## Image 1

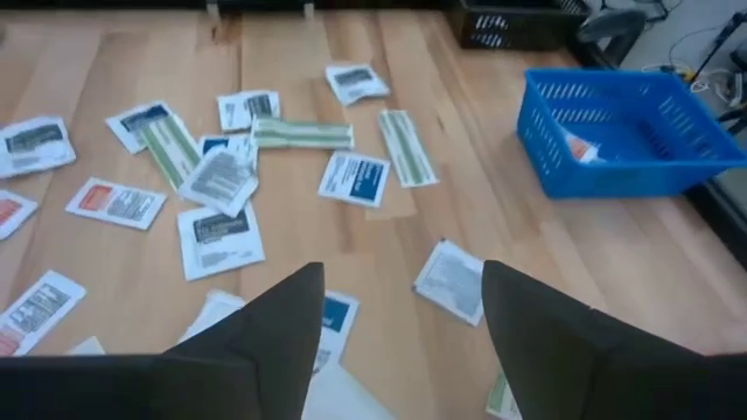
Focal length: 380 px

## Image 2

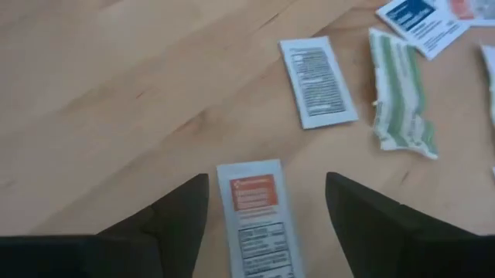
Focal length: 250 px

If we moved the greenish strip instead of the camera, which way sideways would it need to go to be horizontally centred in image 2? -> Left.
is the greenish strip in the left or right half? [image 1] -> Left.
